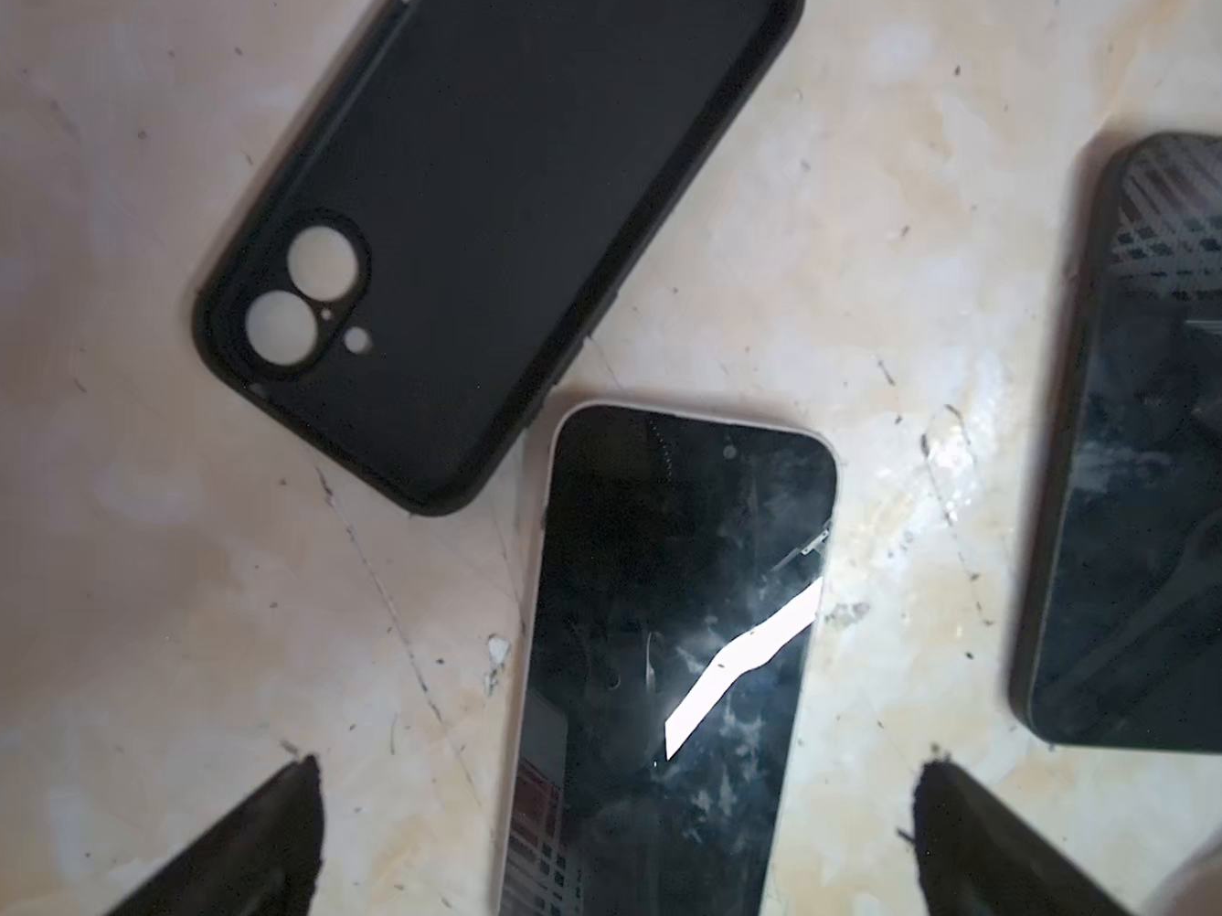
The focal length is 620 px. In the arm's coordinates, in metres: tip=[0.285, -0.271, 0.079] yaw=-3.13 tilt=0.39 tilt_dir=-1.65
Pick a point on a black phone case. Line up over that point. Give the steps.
Black phone case: pixel (536, 99)
Going straight down, the gripper lands at: (603, 646)
Offset right in the picture ≈ -0.016 m
Offset up in the picture ≈ 0.123 m
Picture right, in the arm's axes = (cos(yaw), sin(yaw)) = (cos(-3.13), sin(-3.13)) = (-1.000, -0.012)
Picture up, in the arm's axes = (-sin(yaw), cos(yaw)) = (0.012, -1.000)
Move = offset right × picture right + offset up × picture up = -0.016 × (-1.000, -0.012) + 0.123 × (0.012, -1.000) = (0.017, -0.123) m
New position = tip + move = (0.285, -0.271) + (0.017, -0.123) = (0.302, -0.394) m
Length of the move = √(0.017² + (-0.123)²) = 0.124 m
Lined up before the move (within 0.02 m)? 0.124 ≥ 0.02, so no
